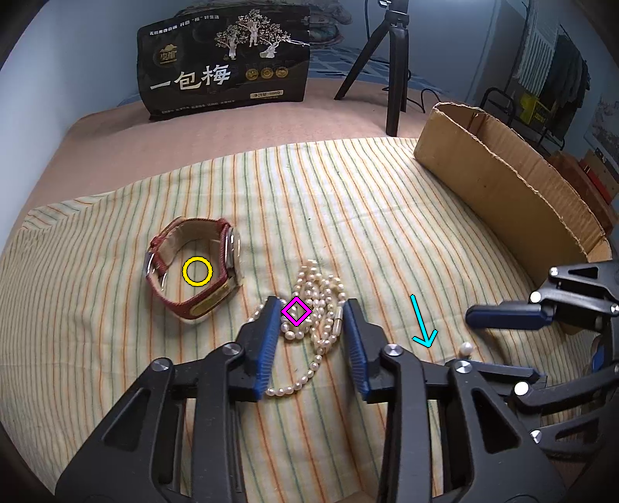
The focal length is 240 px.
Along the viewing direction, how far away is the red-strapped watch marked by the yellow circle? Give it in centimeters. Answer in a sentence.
From the viewpoint of this photo, the red-strapped watch marked by the yellow circle is 12.9 cm away.
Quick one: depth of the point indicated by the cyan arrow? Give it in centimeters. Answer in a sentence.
In camera coordinates, the point indicated by the cyan arrow has a depth of 11.2 cm.
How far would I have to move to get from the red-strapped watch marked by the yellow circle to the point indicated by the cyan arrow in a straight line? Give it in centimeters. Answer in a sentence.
Going straight from the red-strapped watch marked by the yellow circle to the point indicated by the cyan arrow covers 13.8 cm.
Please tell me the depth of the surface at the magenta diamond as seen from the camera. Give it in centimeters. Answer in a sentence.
Judging by eye, the surface at the magenta diamond is 12.1 cm from the camera.
